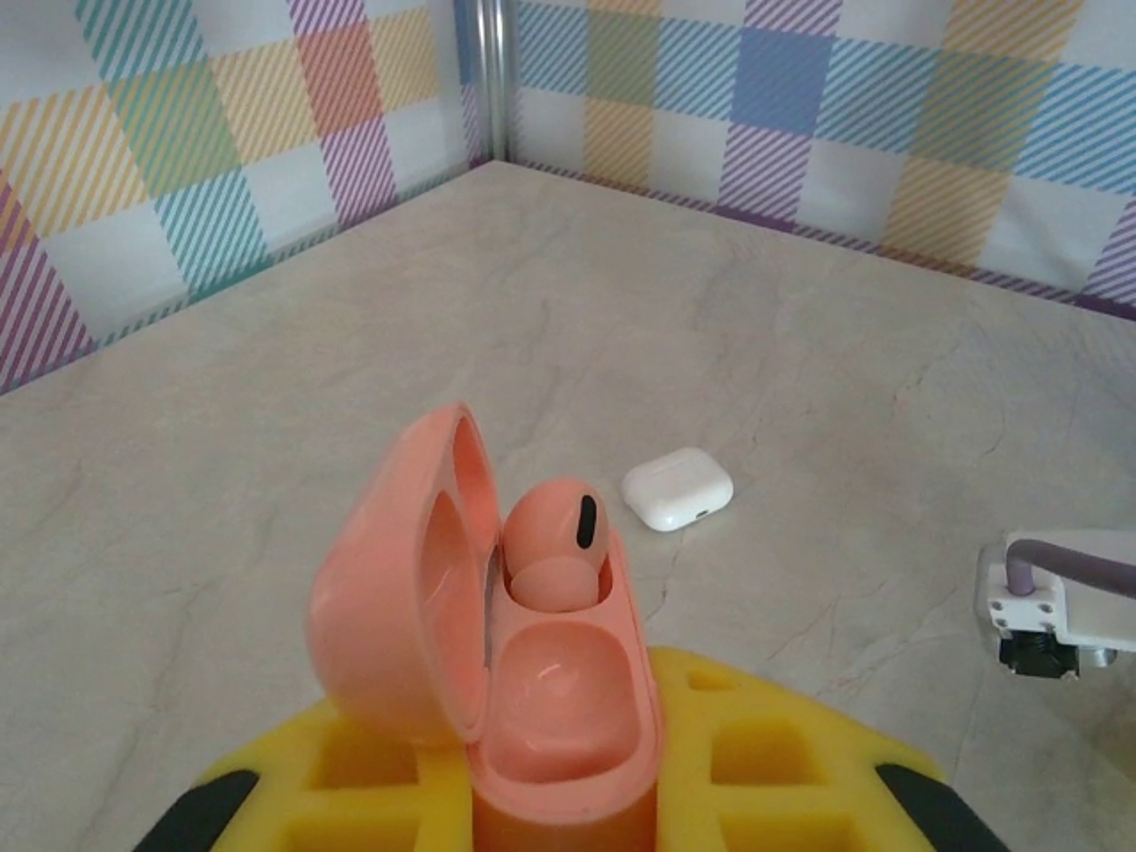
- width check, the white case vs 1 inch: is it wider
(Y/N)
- Y
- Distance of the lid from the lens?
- 2.4 inches
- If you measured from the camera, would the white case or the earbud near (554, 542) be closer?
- the earbud
